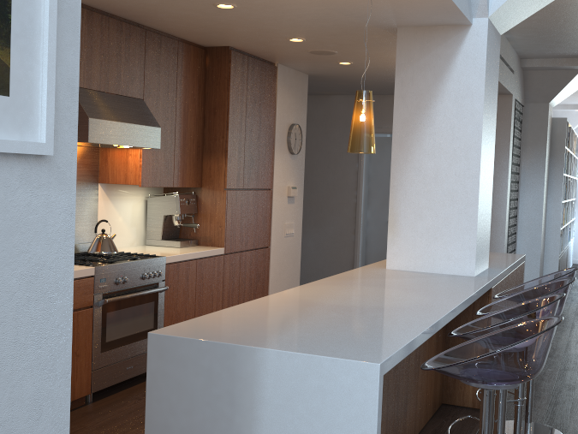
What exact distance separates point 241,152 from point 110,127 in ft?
5.62

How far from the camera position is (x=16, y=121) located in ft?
4.00

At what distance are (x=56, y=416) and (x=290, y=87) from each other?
6.14 metres

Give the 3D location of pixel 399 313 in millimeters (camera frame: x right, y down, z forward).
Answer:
(504, 441, 3459)

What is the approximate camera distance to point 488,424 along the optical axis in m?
2.69

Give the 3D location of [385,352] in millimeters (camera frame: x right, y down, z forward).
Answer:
(341, 476, 2671)

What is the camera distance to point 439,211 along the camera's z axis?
16.5 ft

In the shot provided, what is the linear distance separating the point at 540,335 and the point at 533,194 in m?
7.67

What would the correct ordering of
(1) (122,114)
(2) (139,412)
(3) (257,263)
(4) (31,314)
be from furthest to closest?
(3) (257,263), (1) (122,114), (2) (139,412), (4) (31,314)

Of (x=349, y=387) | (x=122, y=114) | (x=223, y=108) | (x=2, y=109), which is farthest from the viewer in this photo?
(x=223, y=108)

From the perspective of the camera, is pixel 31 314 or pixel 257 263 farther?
pixel 257 263

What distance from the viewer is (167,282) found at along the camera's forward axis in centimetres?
545

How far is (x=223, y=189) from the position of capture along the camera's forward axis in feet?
20.4

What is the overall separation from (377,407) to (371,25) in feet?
10.6

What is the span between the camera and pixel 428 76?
16.5 feet

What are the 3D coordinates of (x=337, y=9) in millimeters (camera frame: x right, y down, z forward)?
(300, -1274, 4660)

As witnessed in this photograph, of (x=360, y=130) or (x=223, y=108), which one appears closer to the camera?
(x=360, y=130)

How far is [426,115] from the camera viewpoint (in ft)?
16.6

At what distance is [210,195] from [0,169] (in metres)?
5.06

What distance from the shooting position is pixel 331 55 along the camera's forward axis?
20.9 ft

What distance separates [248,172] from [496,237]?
3.54m

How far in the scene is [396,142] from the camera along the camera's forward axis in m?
5.14

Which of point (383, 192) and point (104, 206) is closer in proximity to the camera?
point (104, 206)
